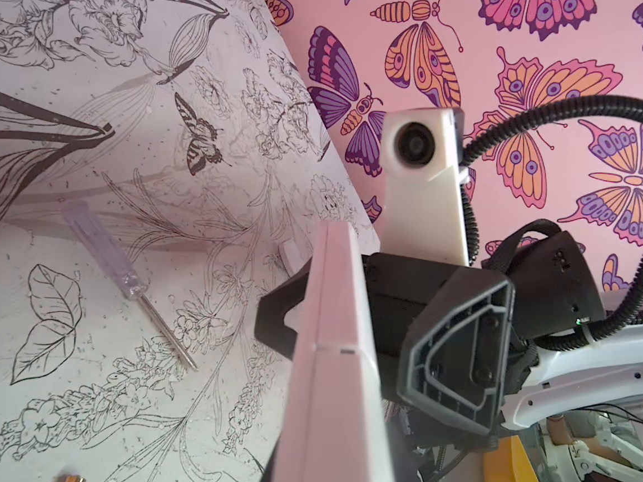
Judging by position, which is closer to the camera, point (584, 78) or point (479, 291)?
point (479, 291)

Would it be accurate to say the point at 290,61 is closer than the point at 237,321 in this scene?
No

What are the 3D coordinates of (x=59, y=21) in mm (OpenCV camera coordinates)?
(-216, -170, 316)

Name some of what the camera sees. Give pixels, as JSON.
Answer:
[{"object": "clear-handled screwdriver", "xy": [100, 247]}]

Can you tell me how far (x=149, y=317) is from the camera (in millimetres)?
289

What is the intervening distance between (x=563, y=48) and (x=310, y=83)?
1.503 ft

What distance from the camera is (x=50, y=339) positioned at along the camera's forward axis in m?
0.23

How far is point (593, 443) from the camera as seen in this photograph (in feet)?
3.88

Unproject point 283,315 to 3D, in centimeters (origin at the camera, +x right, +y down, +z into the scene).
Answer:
(-1.5, 2.8, 15.2)

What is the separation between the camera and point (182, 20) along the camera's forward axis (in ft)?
1.50

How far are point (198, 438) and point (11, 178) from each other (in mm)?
208

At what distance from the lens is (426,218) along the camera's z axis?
20.0cm

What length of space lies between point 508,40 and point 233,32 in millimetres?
453

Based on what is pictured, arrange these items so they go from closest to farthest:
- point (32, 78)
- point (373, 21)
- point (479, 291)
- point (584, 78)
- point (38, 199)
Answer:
point (479, 291) → point (38, 199) → point (32, 78) → point (584, 78) → point (373, 21)

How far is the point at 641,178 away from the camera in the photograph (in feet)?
1.99

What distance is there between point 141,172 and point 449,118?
265mm

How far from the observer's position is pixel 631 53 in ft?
1.85

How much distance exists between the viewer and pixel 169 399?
280 millimetres
